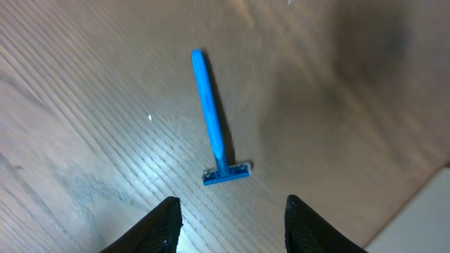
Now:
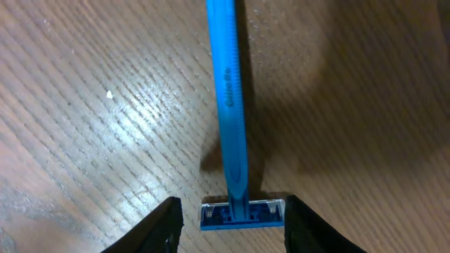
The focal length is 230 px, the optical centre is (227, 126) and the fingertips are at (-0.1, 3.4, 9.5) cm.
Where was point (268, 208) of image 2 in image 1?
[240, 167]
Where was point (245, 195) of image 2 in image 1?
[223, 156]
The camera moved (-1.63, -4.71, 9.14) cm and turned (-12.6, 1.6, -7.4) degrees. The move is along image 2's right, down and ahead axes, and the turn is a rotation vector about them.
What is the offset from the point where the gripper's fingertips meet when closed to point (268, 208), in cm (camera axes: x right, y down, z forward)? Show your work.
Same point in image 1: (240, 167)
Lens distortion: small
Without the rotation = (240, 167) rotated by (12.6, -1.6, 7.4) degrees = (231, 117)
Shift in y = 117 - 208 = -91 px
Pixels from centre = 117 - 126 = -9 px
Depth = (focal length * move down - pixels from centre * move ahead) / shift = (230 * (-4.71) - (-9) * 9.14) / (-91) = (-1083.3 - (-82.26)) / (-91) = -1001.04 / (-91) = 11.0 cm
Right of the camera = (x - centre x) * depth / focal length = (268 - 227) * 11.0 / 230 = 2.0 cm
Down from the camera = (y - centre y) * depth / focal length = (208 - 126) * 11.0 / 230 = 3.9 cm
From the fingertips = (right, down, depth) - fingertips = (2.0, 3.9, 11.0) - (-0.1, 3.4, 9.5) = (2.1, 0.5, 1.5) cm
Would the fingertips close on that exact spot? maybe
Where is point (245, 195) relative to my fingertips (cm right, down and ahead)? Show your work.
Same point in image 1: (223, 156)
Lens distortion: small
Without the rotation = (223, 156) rotated by (12.6, -1.6, 7.4) degrees = (216, 104)
Shift in y = 104 - 195 = -91 px
Pixels from centre = 104 - 126 = -22 px
Depth = (focal length * move down - pixels from centre * move ahead) / shift = (230 * (-4.71) - (-22) * 9.14) / (-91) = (-1083.3 - (-201.08)) / (-91) = -882.22 / (-91) = 9.7 cm
Right of the camera = (x - centre x) * depth / focal length = (245 - 227) * 9.7 / 230 = 0.8 cm
Down from the camera = (y - centre y) * depth / focal length = (195 - 126) * 9.7 / 230 = 2.9 cm
From the fingertips = (right, down, depth) - fingertips = (0.8, 2.9, 9.7) - (-0.1, 3.4, 9.5) = (0.9, -0.5, 0.2) cm
Would the fingertips close on that exact spot? yes
